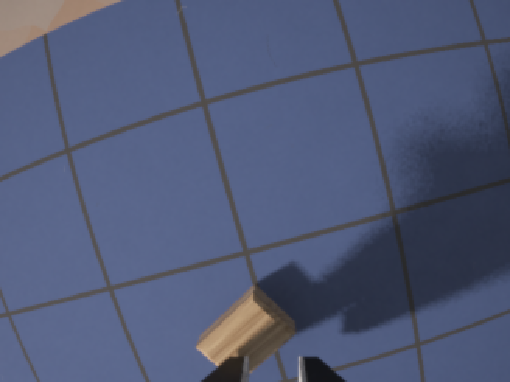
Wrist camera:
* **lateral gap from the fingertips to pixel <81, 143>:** left 2.6 inches
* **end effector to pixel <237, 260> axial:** 0.5 inches
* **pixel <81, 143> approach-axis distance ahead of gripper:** 0.5 inches
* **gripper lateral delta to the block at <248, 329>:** left 0.3 inches
